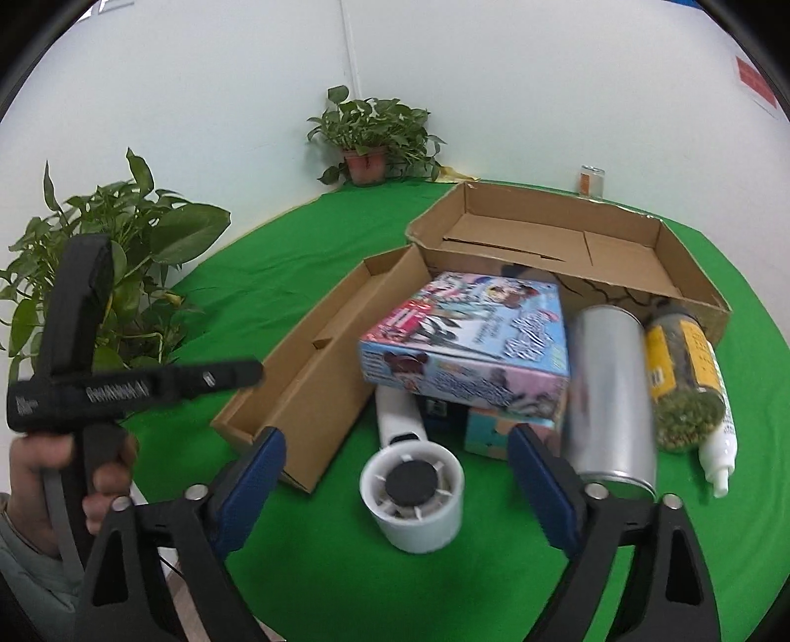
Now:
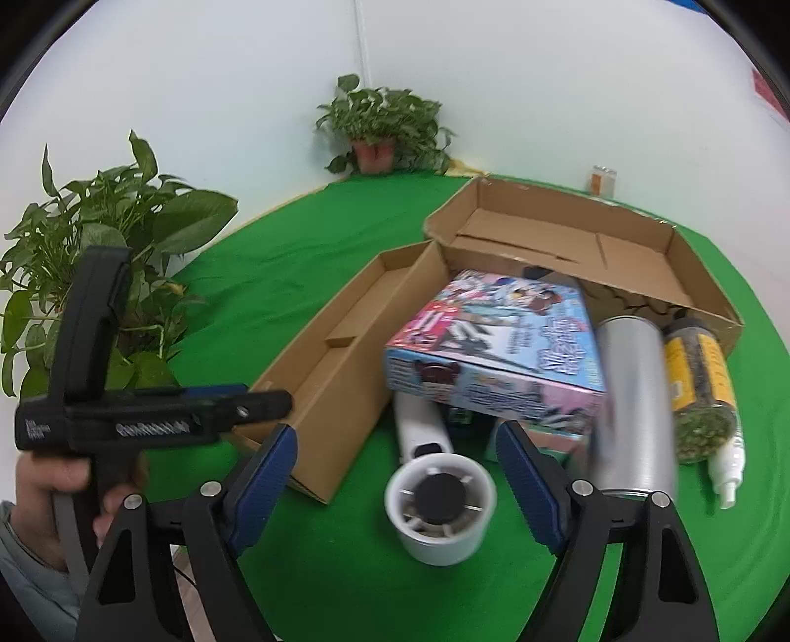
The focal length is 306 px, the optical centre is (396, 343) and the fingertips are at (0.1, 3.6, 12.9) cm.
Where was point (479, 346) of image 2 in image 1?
[447, 338]
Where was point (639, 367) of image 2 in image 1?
[616, 355]
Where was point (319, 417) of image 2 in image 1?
[299, 408]
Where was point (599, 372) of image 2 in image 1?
[566, 358]
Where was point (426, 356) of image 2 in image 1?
[396, 348]
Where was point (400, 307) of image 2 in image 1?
[378, 307]
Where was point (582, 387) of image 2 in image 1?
[545, 372]
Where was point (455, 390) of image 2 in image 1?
[424, 379]
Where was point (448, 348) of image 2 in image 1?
[416, 340]
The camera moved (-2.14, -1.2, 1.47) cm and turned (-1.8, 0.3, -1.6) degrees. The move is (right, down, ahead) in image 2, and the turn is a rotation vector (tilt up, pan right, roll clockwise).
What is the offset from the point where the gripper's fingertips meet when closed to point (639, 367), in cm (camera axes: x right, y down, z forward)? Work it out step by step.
Same point in image 1: (616, 355)
Lens distortion: too large to triangulate
Depth by eye: about 19.2 cm
Right of the camera: about 19.9 cm
Down from the camera: about 1.9 cm
Offset = (right, down, depth) - fingertips = (19.9, 1.9, 19.2) - (0.1, 3.6, 12.9) = (19.8, -1.7, 6.3) cm
Between the fingers? no
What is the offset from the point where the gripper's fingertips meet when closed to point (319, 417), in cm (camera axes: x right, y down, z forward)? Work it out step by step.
Same point in image 1: (299, 408)
Lens distortion: small
With the camera's turn undone = (299, 408) rotated by (1.8, -0.3, 1.6) degrees = (296, 395)
Disparity in x = 296 - 319 = -23 px
Pixels from centre = 296 - 396 = -100 px
Depth = (focal length * move right - pixels from centre * move ahead) / disparity = (306 * (-2.14) - (-100) * 1.47) / (-23) = (-654.84 - (-147)) / (-23) = -507.84 / (-23) = 22.1 cm
Right of the camera: about -5.8 cm
Down from the camera: about 5.5 cm
Offset = (right, down, depth) - fingertips = (-5.8, 5.5, 22.1) - (0.1, 3.6, 12.9) = (-5.9, 1.9, 9.2) cm
Between the fingers? no
